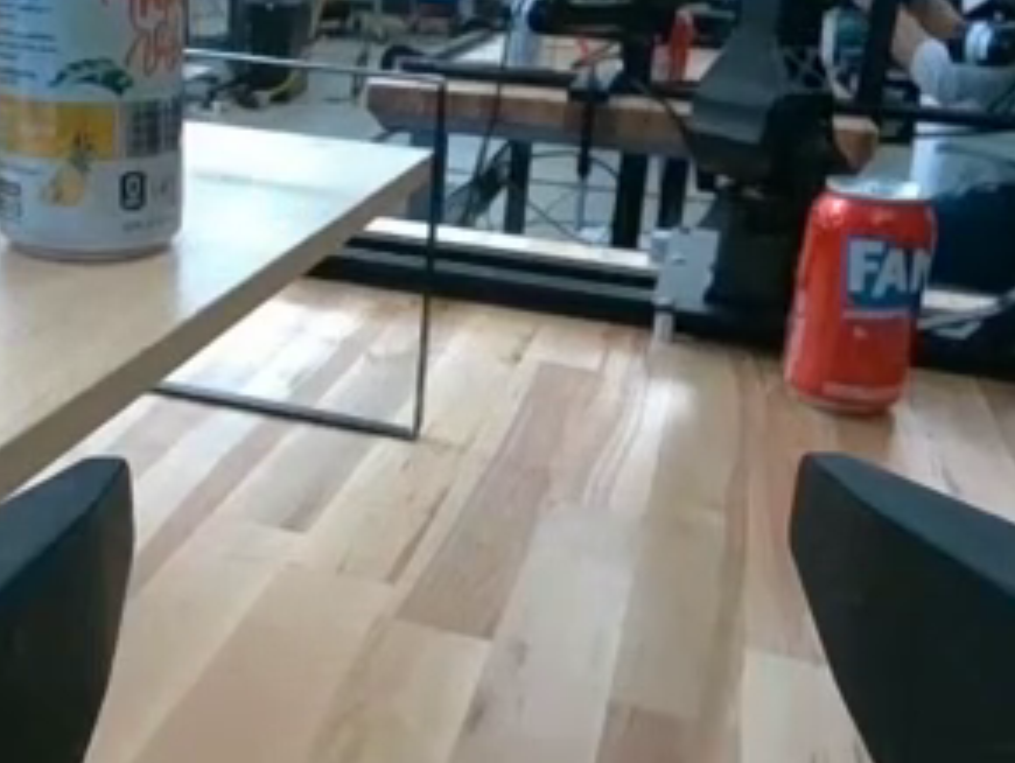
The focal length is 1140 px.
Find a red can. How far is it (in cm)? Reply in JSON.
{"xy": [866, 253], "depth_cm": 61.2}
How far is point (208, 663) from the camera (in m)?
0.395
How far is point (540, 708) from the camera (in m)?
0.381
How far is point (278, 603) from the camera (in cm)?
43.2
